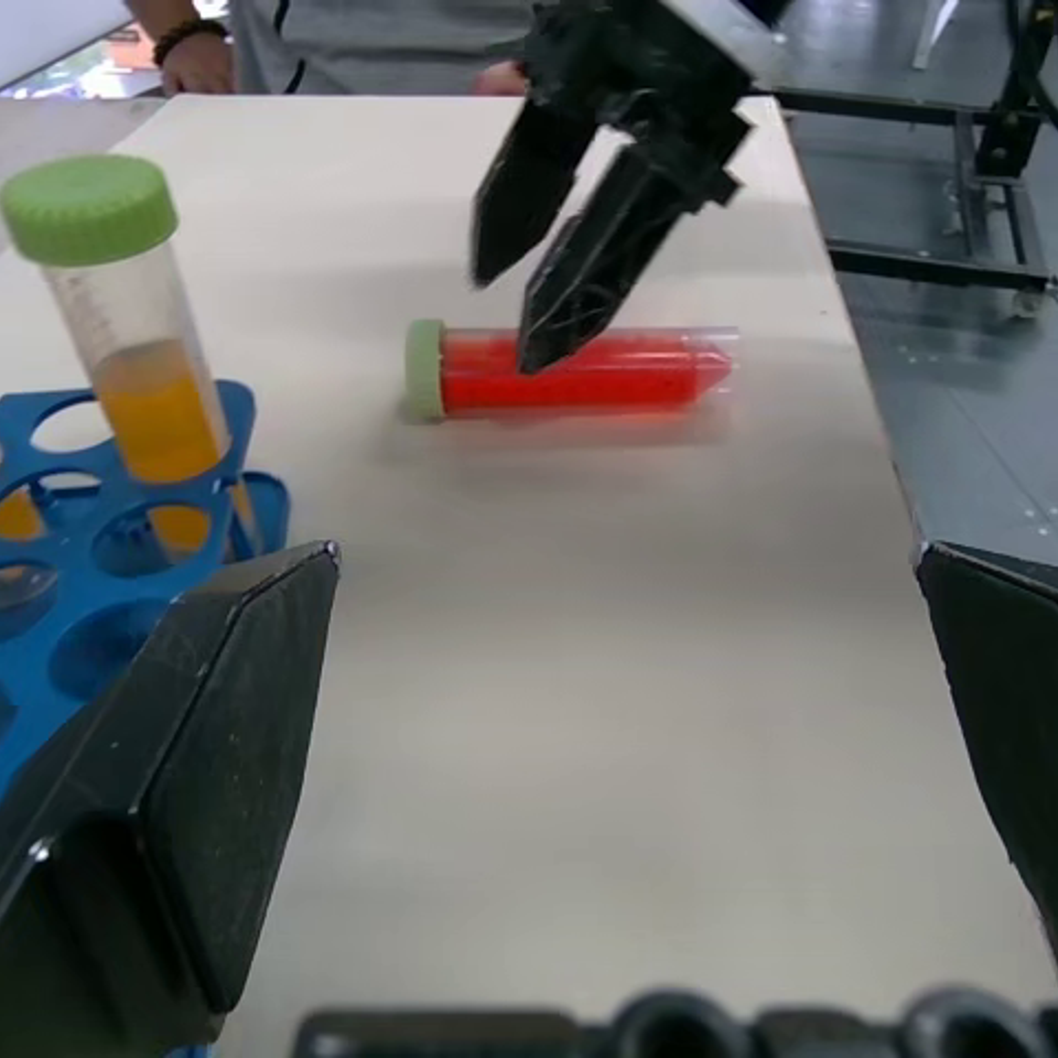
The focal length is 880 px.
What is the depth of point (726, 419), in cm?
31.4
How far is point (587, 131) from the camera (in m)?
0.285
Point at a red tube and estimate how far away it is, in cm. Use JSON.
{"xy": [571, 369], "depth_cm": 30.2}
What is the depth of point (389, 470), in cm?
29.6
